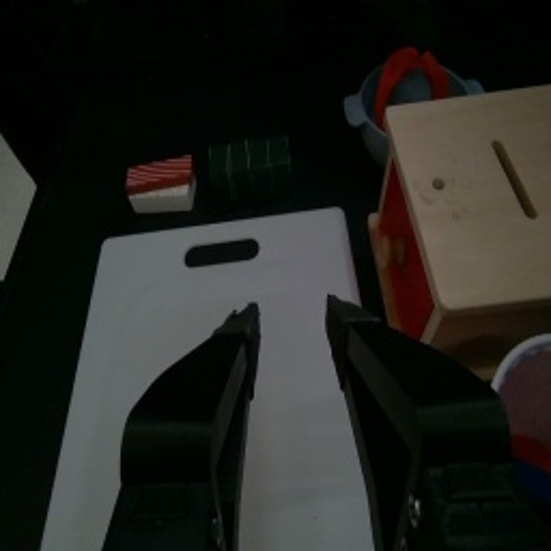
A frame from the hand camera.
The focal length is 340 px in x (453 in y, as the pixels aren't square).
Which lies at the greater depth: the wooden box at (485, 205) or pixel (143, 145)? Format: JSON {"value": "pixel (143, 145)"}
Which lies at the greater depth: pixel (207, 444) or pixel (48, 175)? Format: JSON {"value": "pixel (48, 175)"}
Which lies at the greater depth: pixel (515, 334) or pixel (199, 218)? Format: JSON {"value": "pixel (199, 218)"}
